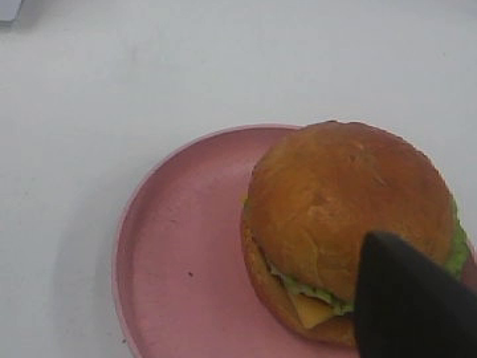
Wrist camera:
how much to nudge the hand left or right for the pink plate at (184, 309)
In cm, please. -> Roughly 1.2 centimetres to the right.
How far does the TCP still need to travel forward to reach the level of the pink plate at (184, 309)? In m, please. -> About 0.199 metres.
